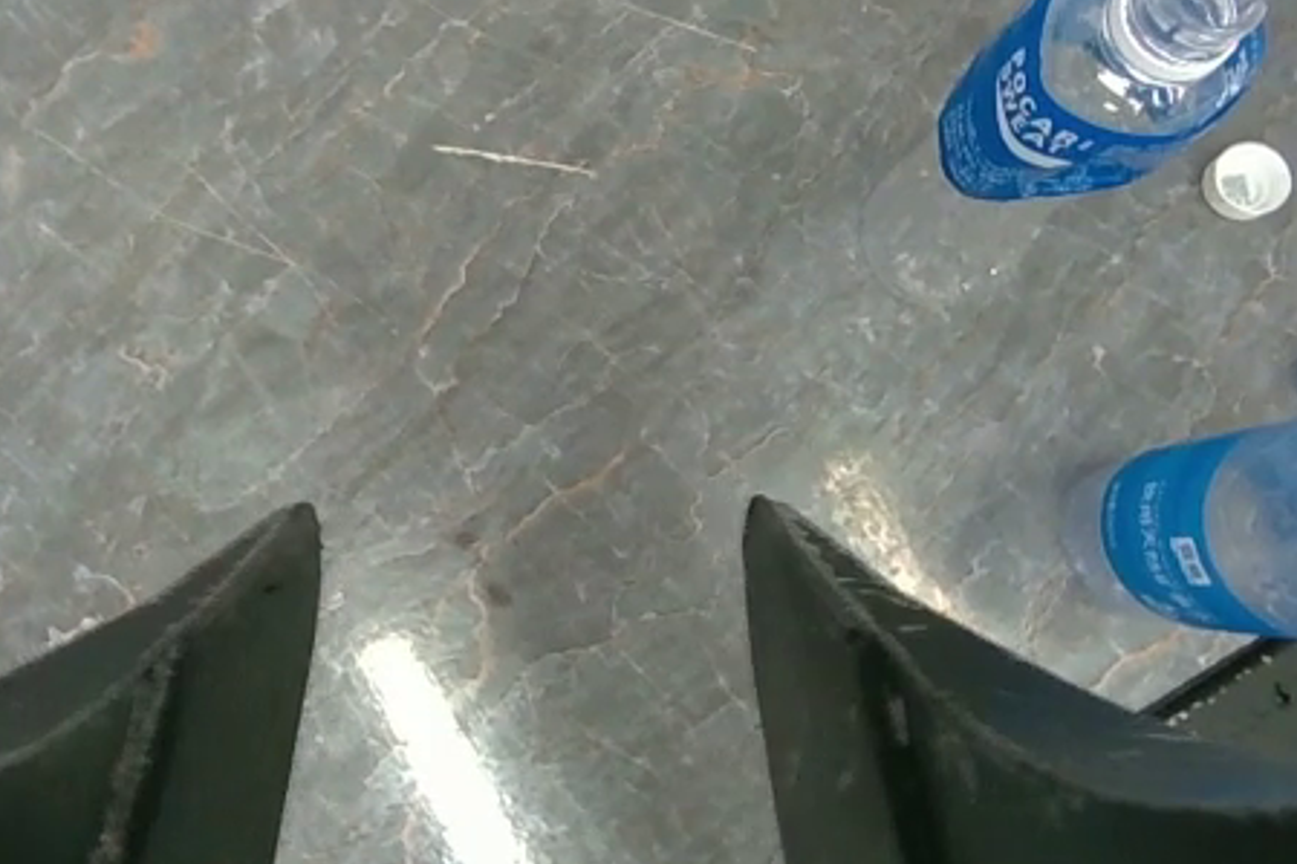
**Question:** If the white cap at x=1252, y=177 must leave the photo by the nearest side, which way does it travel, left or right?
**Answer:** right

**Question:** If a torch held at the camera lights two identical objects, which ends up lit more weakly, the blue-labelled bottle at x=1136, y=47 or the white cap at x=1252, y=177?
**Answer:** the white cap

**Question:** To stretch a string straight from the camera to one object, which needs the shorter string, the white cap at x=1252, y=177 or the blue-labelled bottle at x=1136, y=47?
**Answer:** the blue-labelled bottle

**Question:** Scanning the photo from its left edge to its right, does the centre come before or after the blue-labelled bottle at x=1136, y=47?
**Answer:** before

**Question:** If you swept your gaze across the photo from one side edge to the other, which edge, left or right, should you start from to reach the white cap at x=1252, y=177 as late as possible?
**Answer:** left

